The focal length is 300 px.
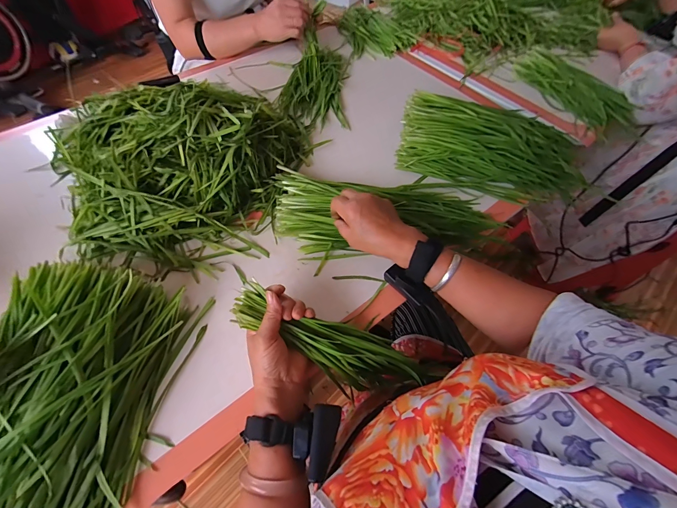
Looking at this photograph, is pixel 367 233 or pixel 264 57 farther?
pixel 264 57

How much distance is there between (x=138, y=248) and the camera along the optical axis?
0.479 m

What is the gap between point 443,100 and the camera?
55.4cm

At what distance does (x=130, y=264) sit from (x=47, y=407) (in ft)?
0.694

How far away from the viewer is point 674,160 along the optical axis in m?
0.783

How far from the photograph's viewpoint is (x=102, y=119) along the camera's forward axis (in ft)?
1.579

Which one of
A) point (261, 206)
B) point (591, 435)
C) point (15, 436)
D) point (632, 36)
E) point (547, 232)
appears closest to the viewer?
point (591, 435)

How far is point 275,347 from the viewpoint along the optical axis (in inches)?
13.90

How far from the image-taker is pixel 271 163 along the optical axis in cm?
55.6

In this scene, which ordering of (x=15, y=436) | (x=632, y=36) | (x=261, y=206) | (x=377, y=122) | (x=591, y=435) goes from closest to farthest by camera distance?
(x=591, y=435), (x=15, y=436), (x=261, y=206), (x=377, y=122), (x=632, y=36)

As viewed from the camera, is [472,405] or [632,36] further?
[632,36]

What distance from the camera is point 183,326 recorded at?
16.40 inches

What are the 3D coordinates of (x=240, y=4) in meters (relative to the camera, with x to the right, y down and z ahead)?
(-0.293, -0.745, 0.900)

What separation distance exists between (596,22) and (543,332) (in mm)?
1033

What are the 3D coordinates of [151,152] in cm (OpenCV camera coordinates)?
(-29.1, -15.8, 47.0)

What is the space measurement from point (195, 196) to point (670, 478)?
1.860 feet

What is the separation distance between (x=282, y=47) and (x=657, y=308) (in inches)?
71.43

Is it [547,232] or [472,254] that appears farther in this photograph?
[472,254]

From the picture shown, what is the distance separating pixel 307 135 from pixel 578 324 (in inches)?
21.60

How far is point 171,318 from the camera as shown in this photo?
39.9 cm

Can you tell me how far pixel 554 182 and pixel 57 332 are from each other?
31.35 inches

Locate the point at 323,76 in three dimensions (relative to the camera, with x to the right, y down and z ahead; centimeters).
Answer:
(-3.7, -42.9, 72.7)

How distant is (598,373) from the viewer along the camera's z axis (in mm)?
250
